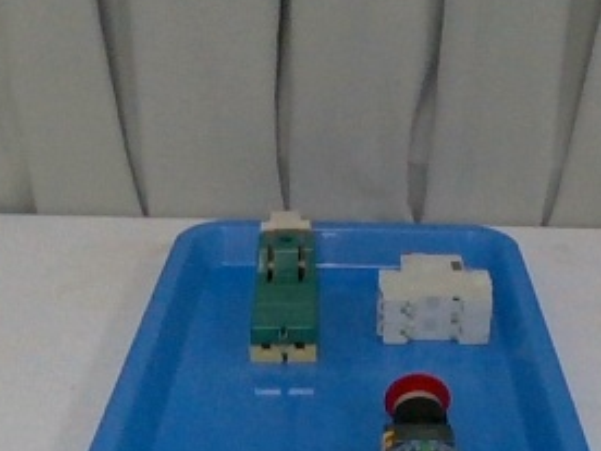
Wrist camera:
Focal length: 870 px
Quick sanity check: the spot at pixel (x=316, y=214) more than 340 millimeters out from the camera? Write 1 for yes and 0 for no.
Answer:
1
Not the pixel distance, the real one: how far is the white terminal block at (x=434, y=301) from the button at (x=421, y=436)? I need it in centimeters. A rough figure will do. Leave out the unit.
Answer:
14
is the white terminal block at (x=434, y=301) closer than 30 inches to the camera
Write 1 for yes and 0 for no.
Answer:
1
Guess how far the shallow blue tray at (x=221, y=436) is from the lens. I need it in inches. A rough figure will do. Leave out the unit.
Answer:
20
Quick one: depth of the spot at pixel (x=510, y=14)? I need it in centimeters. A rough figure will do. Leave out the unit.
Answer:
64
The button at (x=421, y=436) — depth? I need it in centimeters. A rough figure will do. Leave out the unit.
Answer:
45
